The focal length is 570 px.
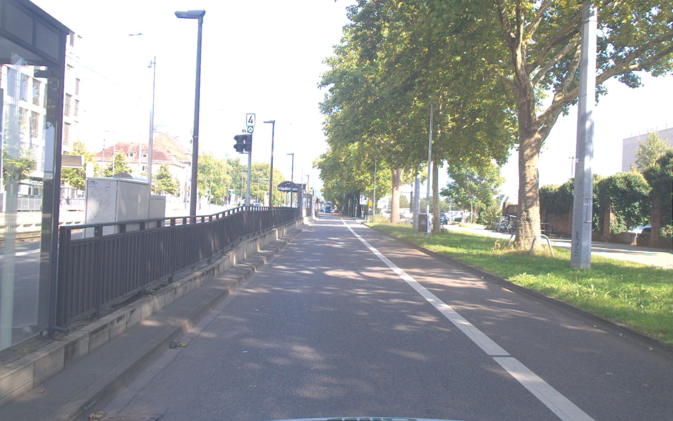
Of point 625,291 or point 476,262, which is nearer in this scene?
point 625,291

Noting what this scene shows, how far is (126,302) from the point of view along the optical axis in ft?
21.8

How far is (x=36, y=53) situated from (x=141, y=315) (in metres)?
3.23

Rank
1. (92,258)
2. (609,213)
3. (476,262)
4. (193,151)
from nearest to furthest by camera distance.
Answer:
1. (92,258)
2. (193,151)
3. (476,262)
4. (609,213)

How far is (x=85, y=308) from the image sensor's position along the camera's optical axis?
5.45m

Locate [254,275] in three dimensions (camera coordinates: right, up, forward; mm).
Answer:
(-2008, -1485, 12952)

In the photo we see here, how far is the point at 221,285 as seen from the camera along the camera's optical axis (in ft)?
33.4

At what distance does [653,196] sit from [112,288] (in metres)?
27.7

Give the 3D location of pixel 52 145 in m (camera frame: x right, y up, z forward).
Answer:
(-2.47, 0.50, 4.81)

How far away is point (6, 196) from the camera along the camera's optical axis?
13.4 feet

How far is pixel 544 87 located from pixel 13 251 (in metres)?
33.4

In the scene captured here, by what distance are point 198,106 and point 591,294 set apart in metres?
7.64

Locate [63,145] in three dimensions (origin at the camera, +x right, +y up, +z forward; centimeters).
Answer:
(-240, 50, 488)

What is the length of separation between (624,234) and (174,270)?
91.3ft

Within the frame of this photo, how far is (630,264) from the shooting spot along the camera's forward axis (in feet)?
54.7

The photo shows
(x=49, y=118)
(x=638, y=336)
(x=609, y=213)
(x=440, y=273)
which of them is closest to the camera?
(x=49, y=118)

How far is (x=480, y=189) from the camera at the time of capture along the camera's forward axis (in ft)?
255

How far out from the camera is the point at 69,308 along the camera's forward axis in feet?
16.5

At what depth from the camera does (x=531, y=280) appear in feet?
36.8

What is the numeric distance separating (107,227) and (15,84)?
2.52m

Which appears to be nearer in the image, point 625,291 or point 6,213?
point 6,213

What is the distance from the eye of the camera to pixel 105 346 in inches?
217

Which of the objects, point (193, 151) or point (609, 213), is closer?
point (193, 151)
